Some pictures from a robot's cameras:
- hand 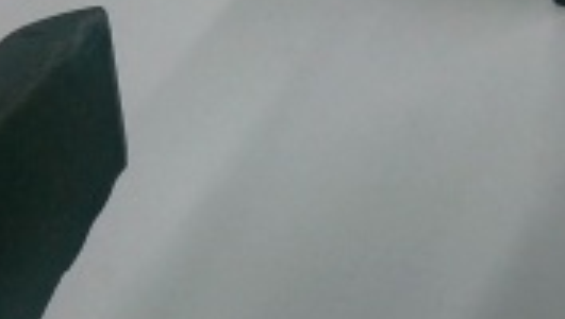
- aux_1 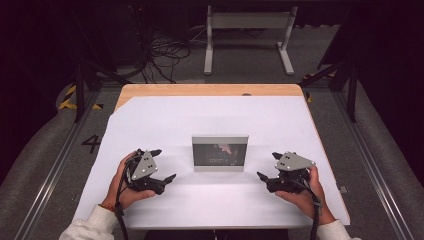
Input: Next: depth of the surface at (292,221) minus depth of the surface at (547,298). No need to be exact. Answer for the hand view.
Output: 0.03 meters
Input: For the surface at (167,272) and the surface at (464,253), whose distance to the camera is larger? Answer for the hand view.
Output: the surface at (167,272)
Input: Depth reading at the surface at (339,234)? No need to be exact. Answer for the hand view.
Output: 0.17 meters
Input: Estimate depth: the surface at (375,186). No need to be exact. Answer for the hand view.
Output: 0.17 meters
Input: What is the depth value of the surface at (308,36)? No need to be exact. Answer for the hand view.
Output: 0.20 meters
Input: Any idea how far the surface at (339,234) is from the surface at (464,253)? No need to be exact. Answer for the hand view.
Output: 0.03 meters
